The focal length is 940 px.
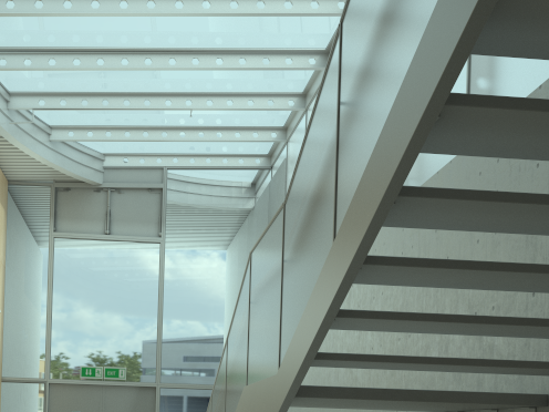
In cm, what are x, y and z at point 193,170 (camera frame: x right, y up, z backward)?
(-149, 61, -1766)

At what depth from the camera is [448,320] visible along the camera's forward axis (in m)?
4.41

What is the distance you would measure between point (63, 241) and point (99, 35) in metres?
5.81

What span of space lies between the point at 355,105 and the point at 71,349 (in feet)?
44.3

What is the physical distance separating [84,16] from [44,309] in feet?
23.8

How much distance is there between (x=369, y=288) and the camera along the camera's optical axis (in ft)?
32.2

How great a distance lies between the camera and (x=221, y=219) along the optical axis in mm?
17533

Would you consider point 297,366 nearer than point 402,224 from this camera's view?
No

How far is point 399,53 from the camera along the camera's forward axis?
3.40 m

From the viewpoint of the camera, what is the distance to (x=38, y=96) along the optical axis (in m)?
14.0

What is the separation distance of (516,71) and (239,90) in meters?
8.00

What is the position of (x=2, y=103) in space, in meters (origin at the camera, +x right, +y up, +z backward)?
(-3.82, 1.39, -13.70)

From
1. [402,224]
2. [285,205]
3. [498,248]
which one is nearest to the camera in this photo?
[402,224]

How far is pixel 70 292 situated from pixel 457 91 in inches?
418

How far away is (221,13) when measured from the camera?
11035 mm

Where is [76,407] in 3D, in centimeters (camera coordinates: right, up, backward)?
(-354, -353, -1640)

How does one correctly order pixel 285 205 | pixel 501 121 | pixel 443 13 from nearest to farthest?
pixel 443 13, pixel 501 121, pixel 285 205

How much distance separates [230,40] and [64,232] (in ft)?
20.2

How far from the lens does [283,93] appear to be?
1452cm

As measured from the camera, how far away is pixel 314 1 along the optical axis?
37.0ft

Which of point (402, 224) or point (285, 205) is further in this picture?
point (285, 205)

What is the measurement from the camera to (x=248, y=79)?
45.5ft

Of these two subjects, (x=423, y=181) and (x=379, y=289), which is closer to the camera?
(x=423, y=181)
